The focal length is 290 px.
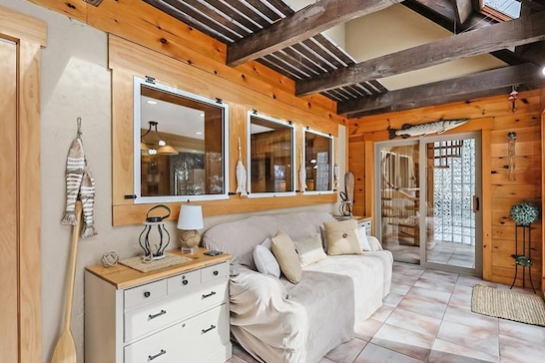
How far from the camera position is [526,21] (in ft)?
8.28

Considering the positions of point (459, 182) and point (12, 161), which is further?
point (459, 182)

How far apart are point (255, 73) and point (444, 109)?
10.3 feet

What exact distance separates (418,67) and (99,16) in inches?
114

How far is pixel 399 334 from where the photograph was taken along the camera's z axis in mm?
2609

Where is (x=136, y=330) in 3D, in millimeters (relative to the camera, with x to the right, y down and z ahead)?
(-811, 887, 1652)

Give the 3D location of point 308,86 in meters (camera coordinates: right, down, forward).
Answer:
(0.47, -1.24, 3.80)

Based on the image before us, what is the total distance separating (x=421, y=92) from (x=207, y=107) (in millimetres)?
3009

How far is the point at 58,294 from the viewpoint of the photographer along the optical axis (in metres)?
1.77

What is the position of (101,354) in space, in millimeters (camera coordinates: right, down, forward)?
(-1053, 1065, 1696)

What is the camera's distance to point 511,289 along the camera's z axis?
3.80 m

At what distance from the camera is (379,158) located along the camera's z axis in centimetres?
535

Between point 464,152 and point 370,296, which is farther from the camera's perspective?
point 464,152

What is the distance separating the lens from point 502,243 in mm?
4114

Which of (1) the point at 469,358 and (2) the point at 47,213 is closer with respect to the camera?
(2) the point at 47,213

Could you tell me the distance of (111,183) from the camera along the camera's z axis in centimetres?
204

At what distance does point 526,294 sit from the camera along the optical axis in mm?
3616

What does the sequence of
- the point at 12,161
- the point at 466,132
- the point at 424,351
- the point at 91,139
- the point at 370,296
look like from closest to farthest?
1. the point at 12,161
2. the point at 91,139
3. the point at 424,351
4. the point at 370,296
5. the point at 466,132

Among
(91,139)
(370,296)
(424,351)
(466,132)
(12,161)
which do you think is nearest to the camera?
(12,161)

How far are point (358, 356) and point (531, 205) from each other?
3.19 m

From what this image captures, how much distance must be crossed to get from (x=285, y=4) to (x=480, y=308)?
3608 millimetres

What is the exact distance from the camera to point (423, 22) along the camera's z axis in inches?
161

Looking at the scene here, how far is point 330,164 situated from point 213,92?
8.61ft
